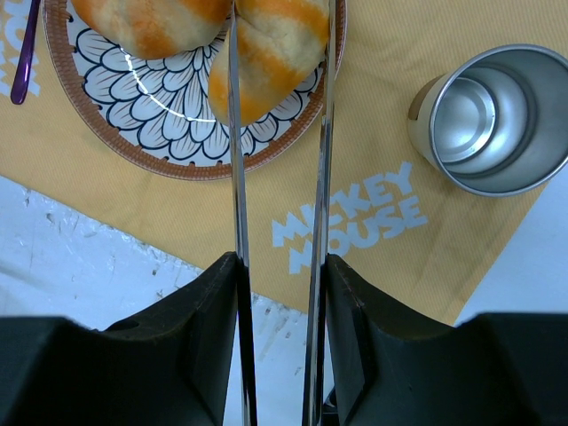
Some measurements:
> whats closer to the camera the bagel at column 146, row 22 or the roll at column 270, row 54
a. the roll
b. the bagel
a
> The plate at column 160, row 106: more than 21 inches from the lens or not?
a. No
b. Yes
a
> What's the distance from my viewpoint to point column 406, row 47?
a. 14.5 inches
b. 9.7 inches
b
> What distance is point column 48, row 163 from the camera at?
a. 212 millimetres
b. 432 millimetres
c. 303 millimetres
c
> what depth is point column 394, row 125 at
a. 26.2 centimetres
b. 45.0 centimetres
a
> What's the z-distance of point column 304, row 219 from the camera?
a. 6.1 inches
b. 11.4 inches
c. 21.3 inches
b
